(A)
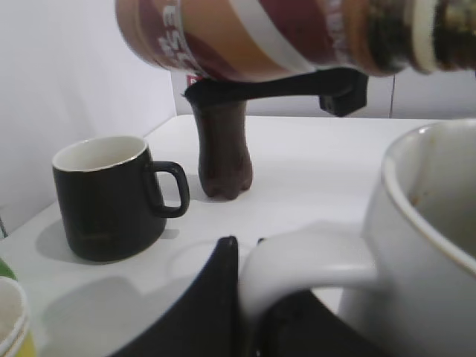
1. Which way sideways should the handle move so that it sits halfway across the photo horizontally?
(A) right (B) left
(A) right
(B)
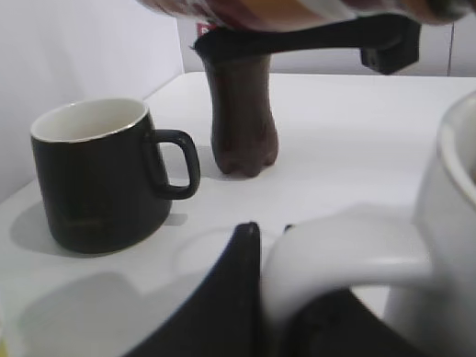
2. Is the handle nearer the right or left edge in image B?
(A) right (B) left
(B) left
